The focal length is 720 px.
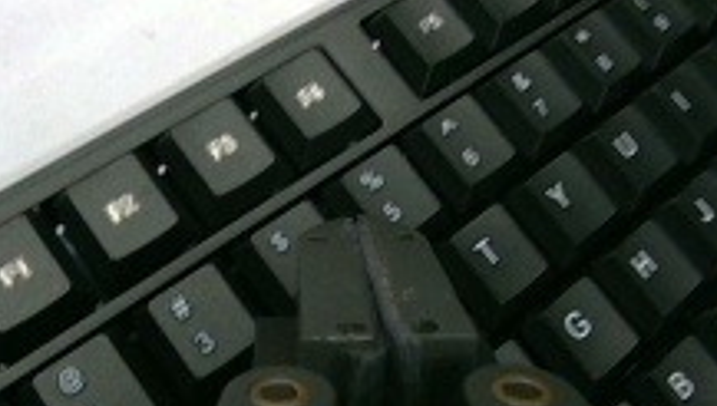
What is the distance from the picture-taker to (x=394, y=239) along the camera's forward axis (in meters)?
0.093

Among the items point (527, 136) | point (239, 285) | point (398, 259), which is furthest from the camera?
point (527, 136)

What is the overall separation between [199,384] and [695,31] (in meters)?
0.125

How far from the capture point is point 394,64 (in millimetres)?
138

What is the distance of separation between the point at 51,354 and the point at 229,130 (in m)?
0.045

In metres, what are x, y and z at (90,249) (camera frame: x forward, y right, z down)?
(0.107, -0.041, 0.007)

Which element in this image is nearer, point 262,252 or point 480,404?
point 480,404

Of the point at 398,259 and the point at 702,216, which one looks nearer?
the point at 398,259

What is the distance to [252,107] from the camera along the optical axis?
126mm

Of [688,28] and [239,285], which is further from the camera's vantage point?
[688,28]

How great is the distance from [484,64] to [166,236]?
0.070 meters

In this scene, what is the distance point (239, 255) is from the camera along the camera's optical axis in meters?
0.113

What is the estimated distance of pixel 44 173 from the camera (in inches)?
4.33

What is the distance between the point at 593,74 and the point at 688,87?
2.1cm

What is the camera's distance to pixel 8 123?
5.21 inches

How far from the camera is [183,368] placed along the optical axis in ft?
0.338

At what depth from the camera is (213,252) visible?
0.113m

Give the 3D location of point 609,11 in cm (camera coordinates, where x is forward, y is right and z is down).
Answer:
(15.2, 5.1, -3.9)

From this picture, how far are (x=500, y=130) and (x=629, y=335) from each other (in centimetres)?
4.2

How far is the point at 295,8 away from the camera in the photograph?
0.525 ft

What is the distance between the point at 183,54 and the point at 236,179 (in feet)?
0.152

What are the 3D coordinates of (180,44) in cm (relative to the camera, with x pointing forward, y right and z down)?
(14.9, -3.8, -3.3)

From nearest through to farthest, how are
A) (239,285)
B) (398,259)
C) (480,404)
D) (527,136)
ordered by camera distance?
(480,404), (398,259), (239,285), (527,136)
